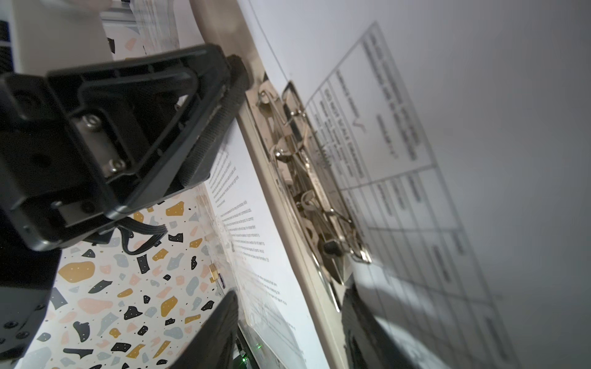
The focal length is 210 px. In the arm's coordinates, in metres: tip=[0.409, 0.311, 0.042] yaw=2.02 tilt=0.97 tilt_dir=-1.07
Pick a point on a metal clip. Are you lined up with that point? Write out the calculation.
Metal clip: pixel (304, 178)
Going straight down, the gripper lands at: (322, 277)
Offset right in the image ~ -0.016 m
Offset up in the image ~ 0.045 m
Image right, in the arm's axes = (cos(yaw), sin(yaw)) = (cos(2.02), sin(2.02)) = (-0.434, 0.901)
Image up, in the arm's axes = (-sin(yaw), cos(yaw)) = (-0.901, -0.434)
Move = offset right * image right + offset up * image up = -0.016 * (-0.434, 0.901) + 0.045 * (-0.901, -0.434) = (-0.034, -0.034) m
Target = tip + move = (0.409, 0.311) + (-0.034, -0.034) = (0.375, 0.277) m
Length of the move = sqrt((-0.034)**2 + (-0.034)**2) = 0.048 m
Lined up (within 0.02 m)? 0.048 >= 0.02, so no
